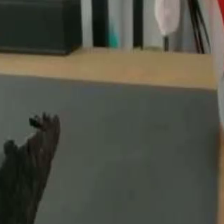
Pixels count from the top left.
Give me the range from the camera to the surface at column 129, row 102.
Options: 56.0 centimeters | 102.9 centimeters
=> 56.0 centimeters
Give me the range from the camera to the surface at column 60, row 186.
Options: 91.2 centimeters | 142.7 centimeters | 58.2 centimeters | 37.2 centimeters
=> 37.2 centimeters
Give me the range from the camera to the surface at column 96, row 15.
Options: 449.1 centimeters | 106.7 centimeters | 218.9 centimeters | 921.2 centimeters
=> 106.7 centimeters
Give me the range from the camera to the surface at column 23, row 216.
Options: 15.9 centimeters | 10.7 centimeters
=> 10.7 centimeters
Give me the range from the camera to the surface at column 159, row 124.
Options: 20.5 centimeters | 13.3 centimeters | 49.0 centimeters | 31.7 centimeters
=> 49.0 centimeters
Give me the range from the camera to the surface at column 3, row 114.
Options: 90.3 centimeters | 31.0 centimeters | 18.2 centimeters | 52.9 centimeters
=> 52.9 centimeters
